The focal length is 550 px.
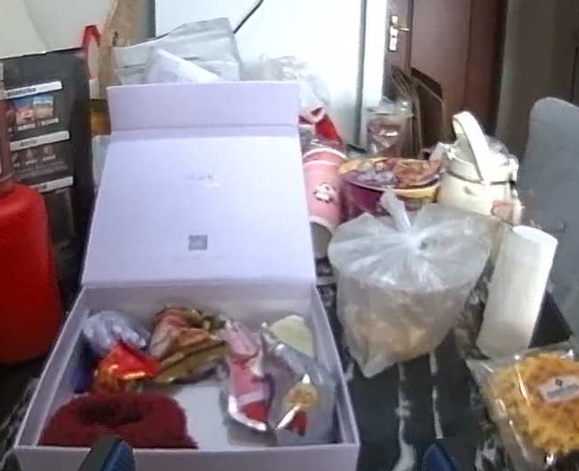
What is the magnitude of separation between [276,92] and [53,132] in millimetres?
256

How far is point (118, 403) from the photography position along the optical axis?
361 millimetres

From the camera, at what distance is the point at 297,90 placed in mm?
636

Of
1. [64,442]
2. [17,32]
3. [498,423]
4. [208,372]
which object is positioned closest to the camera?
[64,442]

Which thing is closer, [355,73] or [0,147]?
[0,147]

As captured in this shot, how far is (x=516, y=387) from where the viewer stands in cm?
38.8

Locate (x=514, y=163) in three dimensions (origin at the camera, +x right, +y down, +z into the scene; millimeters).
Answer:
(280, -95, 651)

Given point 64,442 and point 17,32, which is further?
point 17,32

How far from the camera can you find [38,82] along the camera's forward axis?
52.2 centimetres

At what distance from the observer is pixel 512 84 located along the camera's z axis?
11.982 ft

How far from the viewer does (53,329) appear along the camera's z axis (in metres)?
0.492

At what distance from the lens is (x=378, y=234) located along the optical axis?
1.688 ft

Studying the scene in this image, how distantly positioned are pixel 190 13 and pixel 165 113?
2.044ft

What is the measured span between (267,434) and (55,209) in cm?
33.0

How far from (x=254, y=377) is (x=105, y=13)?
0.941m

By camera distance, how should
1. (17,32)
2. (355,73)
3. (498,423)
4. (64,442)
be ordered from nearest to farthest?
1. (64,442)
2. (498,423)
3. (17,32)
4. (355,73)

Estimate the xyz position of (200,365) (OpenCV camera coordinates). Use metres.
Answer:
(-0.076, 0.109, 0.455)

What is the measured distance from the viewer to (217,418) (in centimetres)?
41.6

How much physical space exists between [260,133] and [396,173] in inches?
7.31

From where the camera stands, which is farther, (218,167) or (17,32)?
(17,32)

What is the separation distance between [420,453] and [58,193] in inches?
17.15

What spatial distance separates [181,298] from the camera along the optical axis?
513 millimetres

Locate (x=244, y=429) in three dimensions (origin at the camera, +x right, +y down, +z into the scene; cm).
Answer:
(-3.5, 14.9, 40.7)
